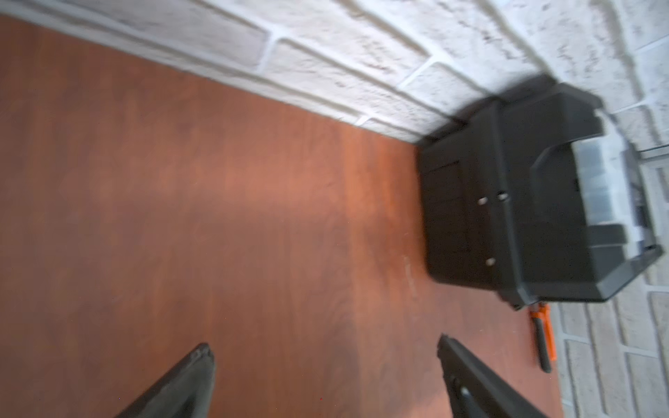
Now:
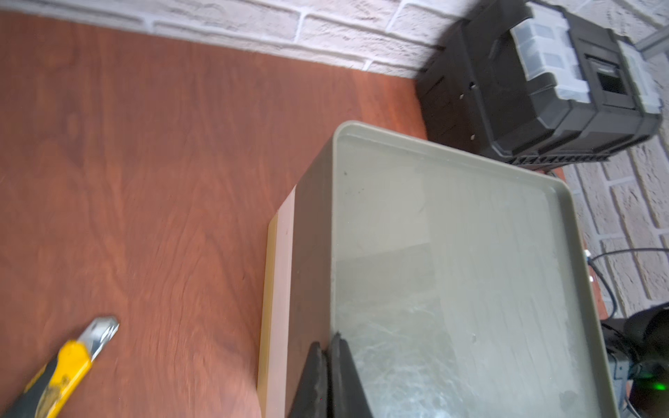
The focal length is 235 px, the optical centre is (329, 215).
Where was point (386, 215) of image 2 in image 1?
out of view
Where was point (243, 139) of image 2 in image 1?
[125, 239]
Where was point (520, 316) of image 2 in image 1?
out of view
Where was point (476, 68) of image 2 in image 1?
[509, 173]
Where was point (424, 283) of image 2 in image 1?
out of view
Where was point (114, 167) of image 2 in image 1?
out of view
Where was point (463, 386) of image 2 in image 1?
out of view
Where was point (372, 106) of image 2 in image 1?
[361, 180]
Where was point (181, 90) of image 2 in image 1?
out of view
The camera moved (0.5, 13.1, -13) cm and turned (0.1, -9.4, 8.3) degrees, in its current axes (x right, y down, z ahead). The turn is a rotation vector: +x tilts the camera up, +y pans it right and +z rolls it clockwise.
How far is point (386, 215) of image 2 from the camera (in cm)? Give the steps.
Match in image 1: out of view, so can't triangulate
Estimated depth ≈ 13.0 cm
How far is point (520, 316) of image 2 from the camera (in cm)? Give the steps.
Match in image 1: out of view, so can't triangulate
Estimated depth ≈ 14.2 cm
